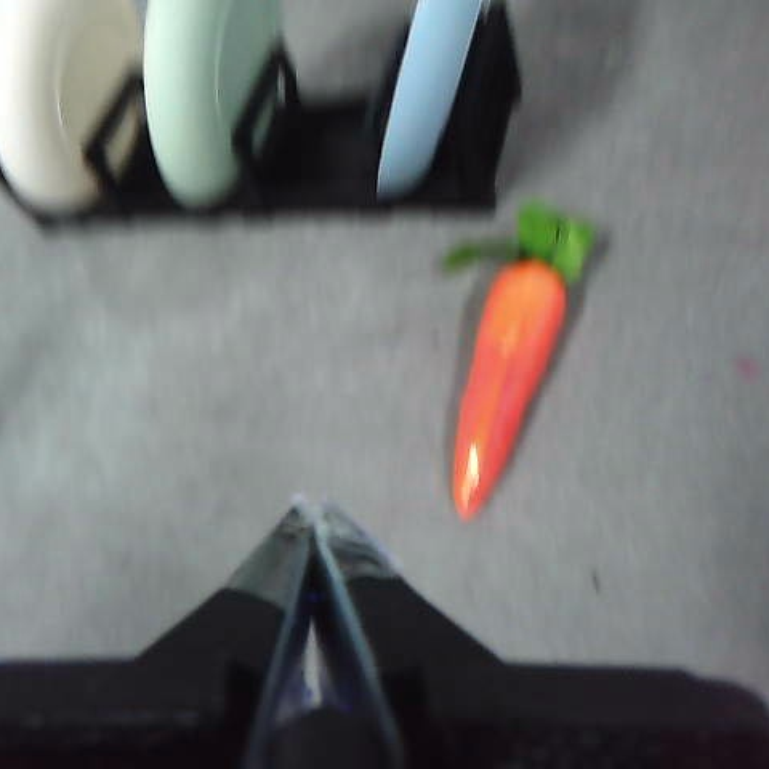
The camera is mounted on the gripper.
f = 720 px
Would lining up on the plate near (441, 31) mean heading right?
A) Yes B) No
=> A)
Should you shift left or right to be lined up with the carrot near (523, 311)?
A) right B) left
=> A)
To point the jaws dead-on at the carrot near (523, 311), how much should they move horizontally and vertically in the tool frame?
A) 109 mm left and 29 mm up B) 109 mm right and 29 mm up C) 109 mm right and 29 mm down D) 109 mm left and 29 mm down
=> C)
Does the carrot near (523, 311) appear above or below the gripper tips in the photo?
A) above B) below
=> A)
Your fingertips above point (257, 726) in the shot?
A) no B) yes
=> B)
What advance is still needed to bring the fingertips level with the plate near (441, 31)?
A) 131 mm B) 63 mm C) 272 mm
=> C)
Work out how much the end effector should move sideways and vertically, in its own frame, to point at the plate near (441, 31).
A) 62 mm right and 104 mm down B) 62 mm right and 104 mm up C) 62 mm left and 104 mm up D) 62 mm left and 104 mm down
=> B)
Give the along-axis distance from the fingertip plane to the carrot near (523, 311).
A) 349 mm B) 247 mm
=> B)
